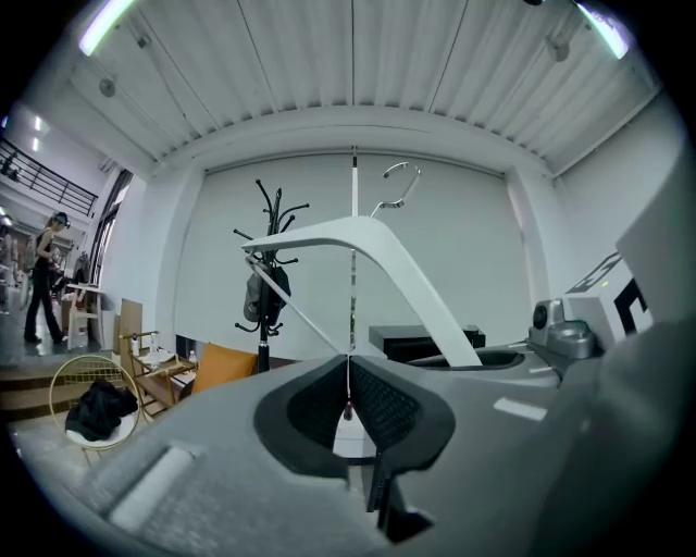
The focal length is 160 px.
Now find how far the spot at pixel (247, 186) is from the spot at pixel (285, 145). Give it in m.
=> 0.56
Now find how far the spot at pixel (365, 207) is from the spot at pixel (390, 338). Give it in m.
=> 1.07
Now find how far the spot at pixel (218, 240) is from the spot at pixel (331, 160). Give it in m.
=> 1.31
Estimate the distance from the camera to the spot at pixel (247, 186). Give it in m.
=> 1.37
Between the spot at pixel (390, 338) and the spot at pixel (218, 240), which is nearer the lens?
=> spot at pixel (390, 338)
From this vantage point, how far off is the spot at pixel (365, 207), in m?
=> 1.27
Tell me the distance from the viewpoint to the spot at pixel (285, 145). Give it in m.
=> 1.31
